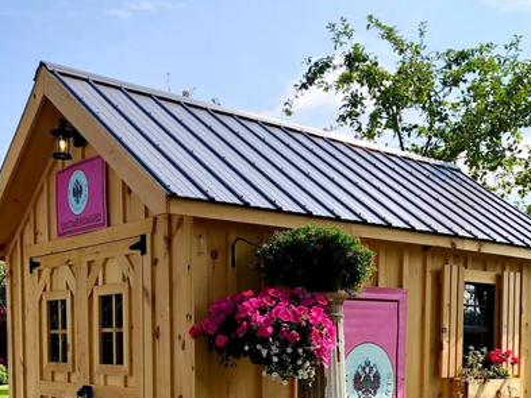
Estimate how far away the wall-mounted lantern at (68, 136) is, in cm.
594.1
